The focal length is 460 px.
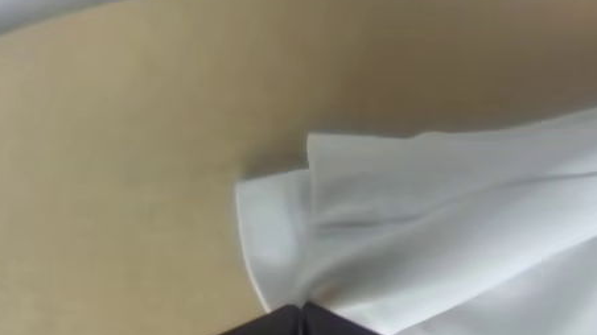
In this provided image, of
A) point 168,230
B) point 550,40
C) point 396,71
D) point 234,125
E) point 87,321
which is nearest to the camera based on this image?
point 87,321

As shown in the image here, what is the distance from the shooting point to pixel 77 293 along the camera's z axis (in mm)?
161

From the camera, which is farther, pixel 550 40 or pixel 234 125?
pixel 550 40

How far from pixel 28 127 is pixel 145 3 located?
0.368 ft

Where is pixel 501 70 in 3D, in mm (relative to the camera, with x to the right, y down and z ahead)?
(133, -66, 276)

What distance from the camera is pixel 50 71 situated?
0.224m

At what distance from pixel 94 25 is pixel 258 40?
0.333 feet

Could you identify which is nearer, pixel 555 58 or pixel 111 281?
pixel 111 281

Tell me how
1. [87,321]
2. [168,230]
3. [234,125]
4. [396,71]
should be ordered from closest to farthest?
[87,321]
[168,230]
[234,125]
[396,71]

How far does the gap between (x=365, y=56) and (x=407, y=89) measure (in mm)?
32

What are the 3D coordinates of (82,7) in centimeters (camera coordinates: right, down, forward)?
(-23.0, -17.5, 43.0)

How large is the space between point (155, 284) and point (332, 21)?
190 mm

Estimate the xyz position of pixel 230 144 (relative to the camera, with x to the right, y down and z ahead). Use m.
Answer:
(-0.032, -0.011, 0.211)

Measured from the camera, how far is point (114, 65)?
231mm

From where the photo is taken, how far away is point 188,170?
0.200 m

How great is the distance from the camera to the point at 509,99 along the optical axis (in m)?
0.261

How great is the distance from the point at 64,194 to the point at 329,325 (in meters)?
0.152

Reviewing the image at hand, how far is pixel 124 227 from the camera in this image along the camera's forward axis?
18.0cm

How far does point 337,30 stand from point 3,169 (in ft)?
0.666

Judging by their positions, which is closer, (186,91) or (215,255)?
(215,255)

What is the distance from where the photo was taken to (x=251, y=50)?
0.818 feet

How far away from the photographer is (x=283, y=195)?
7.45 inches

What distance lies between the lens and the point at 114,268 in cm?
16.9
